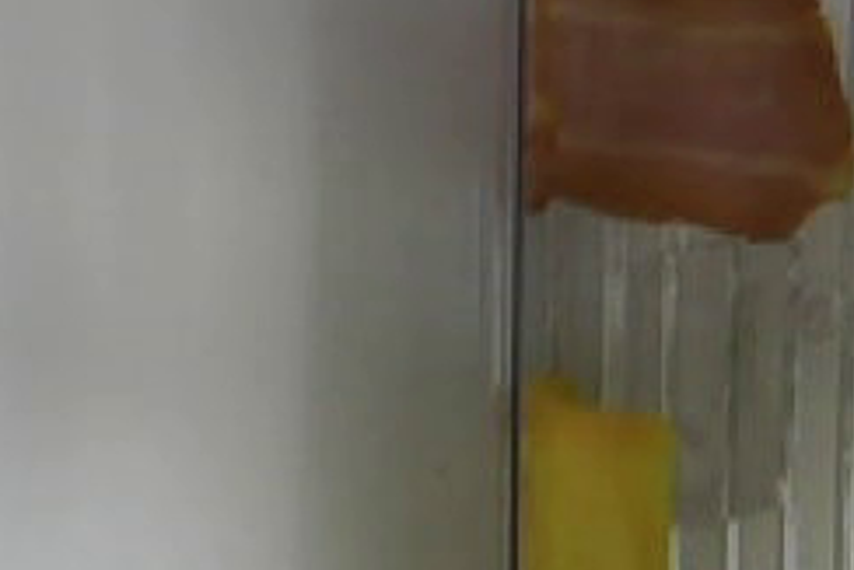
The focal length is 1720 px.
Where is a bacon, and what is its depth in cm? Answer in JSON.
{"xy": [687, 103], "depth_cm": 32.0}
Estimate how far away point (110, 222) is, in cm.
32.0
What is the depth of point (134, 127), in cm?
31.9
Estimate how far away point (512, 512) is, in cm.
31.9
